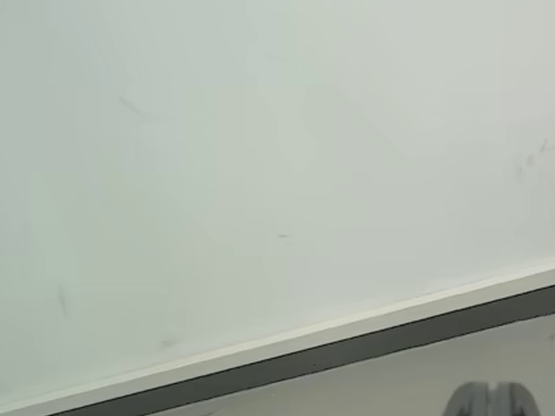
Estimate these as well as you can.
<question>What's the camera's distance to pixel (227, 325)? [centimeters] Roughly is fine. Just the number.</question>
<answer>85</answer>
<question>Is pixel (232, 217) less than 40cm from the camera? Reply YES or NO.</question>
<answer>NO.</answer>
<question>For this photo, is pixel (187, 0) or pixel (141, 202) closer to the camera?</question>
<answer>pixel (187, 0)</answer>
